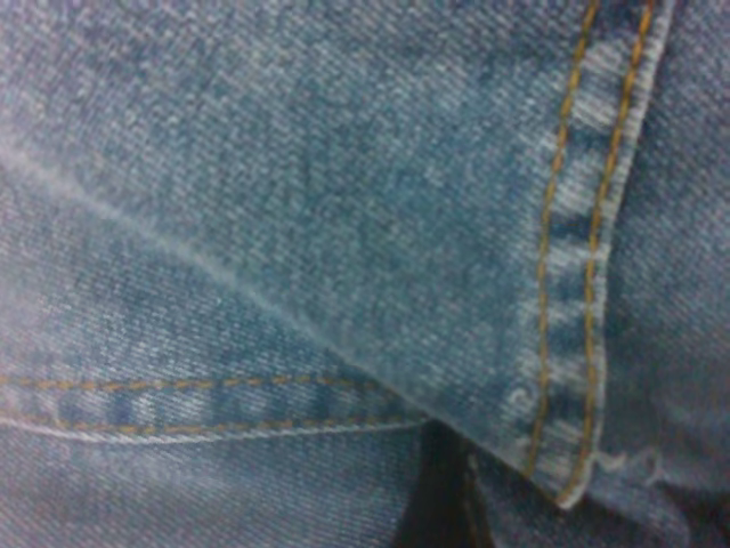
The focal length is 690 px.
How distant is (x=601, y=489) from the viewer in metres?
0.091

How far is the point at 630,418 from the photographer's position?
0.091 metres

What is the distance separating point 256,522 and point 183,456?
0.015 meters

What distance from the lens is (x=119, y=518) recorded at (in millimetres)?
105

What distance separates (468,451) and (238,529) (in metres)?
0.036

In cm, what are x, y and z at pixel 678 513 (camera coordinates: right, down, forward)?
(4.2, 3.1, 9.3)

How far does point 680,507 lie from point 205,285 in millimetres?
70

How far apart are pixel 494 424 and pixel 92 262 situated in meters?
0.058

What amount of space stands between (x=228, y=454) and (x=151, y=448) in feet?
0.035

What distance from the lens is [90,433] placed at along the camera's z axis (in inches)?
3.85

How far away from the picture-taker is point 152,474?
3.95 inches

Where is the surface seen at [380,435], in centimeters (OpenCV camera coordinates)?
(0.3, 2.2, 10.0)

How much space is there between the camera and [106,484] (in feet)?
0.335

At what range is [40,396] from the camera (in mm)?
100

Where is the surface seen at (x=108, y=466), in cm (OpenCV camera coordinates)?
(-3.6, 2.7, 10.0)

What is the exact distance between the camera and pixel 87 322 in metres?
0.097

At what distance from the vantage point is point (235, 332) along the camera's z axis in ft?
0.316

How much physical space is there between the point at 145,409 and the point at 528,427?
0.169 ft
